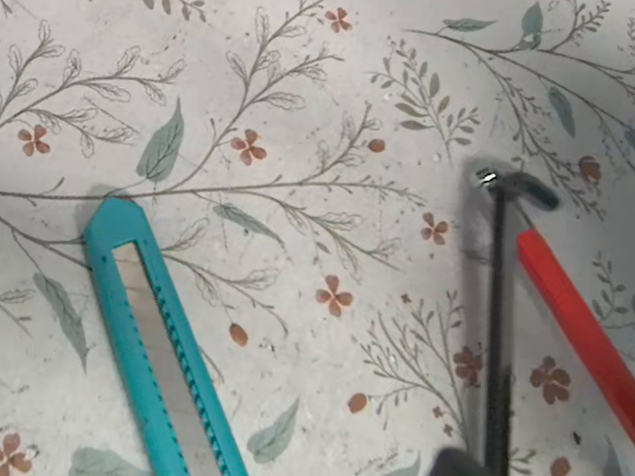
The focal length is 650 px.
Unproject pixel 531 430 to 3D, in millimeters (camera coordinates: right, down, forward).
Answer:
(74, 65, 303)

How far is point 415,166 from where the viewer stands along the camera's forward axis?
305 millimetres

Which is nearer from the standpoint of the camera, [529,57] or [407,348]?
[407,348]

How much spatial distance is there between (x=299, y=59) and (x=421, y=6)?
0.072 m

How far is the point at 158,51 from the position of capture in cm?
26.0

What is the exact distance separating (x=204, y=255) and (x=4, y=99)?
95 millimetres

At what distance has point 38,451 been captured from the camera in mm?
213

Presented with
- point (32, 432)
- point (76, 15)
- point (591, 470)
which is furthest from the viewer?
point (591, 470)

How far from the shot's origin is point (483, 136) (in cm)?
32.5

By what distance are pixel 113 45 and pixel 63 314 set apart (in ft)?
0.337

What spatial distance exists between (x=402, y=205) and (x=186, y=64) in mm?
104

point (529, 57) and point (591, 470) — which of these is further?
point (529, 57)

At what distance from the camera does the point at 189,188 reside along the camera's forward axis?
0.255 m

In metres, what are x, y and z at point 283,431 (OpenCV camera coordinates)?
(-0.015, 0.063, 0.255)

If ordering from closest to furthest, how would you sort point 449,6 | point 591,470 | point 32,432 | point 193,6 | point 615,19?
1. point 32,432
2. point 193,6
3. point 591,470
4. point 449,6
5. point 615,19

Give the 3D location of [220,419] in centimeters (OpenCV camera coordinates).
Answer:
(-3.4, 5.6, 23.3)

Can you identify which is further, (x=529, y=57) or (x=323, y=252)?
(x=529, y=57)

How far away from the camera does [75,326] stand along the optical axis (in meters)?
0.225

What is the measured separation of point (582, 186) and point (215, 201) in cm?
17.2

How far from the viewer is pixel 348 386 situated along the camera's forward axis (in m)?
0.270

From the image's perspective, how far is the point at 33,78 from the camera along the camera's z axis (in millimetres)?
232

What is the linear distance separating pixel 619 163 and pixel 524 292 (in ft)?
0.277

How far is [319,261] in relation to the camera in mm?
275
